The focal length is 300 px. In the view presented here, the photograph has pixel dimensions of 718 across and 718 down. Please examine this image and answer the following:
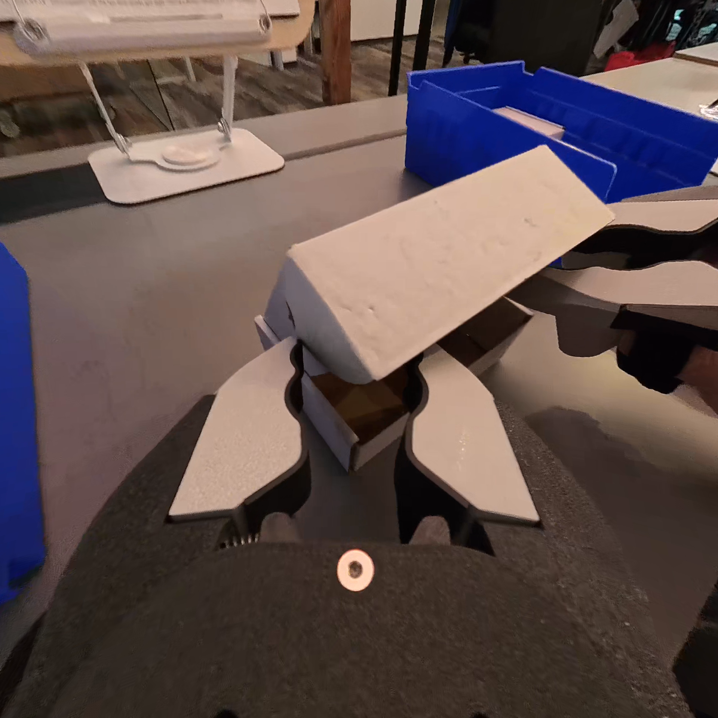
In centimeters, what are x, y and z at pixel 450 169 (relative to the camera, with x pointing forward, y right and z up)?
(37.6, 11.4, 23.6)

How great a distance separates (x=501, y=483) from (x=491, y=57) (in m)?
1.521

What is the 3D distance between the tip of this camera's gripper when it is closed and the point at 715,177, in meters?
0.774

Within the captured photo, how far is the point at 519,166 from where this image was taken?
0.450 feet

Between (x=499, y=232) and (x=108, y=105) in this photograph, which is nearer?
(x=499, y=232)

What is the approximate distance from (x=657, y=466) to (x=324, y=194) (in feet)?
1.379

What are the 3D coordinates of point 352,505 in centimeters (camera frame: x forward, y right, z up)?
(18.0, -0.4, -8.8)

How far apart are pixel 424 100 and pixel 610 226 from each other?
0.319m

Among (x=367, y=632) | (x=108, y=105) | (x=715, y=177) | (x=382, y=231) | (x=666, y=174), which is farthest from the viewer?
(x=108, y=105)

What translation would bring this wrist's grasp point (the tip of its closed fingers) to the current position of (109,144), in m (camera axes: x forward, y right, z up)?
(0.296, -0.364, 0.305)

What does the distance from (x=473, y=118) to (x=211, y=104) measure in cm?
328.2

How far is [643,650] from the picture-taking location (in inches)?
1.76

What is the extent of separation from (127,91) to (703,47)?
3.864m

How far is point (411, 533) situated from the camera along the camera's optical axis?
6.78 inches

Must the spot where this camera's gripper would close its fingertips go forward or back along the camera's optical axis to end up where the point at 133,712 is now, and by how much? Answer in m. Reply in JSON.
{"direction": "back", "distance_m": 0.108}

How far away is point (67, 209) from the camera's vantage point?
0.338 m

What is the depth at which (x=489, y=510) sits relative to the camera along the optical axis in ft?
0.205

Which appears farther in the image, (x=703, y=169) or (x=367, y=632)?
(x=703, y=169)

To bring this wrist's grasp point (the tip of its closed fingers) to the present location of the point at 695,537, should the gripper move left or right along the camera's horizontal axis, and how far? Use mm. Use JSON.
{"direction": "right", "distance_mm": 202}

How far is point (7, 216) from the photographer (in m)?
0.324

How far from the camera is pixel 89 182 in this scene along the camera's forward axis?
0.373 metres

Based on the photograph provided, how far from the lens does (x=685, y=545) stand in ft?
0.581

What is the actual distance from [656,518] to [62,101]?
13.365 feet

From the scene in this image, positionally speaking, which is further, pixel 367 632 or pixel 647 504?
pixel 647 504

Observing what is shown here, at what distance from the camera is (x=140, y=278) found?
0.282 meters

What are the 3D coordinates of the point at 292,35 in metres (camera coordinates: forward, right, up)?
(0.330, -0.072, 0.354)

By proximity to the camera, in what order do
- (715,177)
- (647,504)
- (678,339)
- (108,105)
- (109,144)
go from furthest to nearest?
(108,105), (715,177), (109,144), (647,504), (678,339)
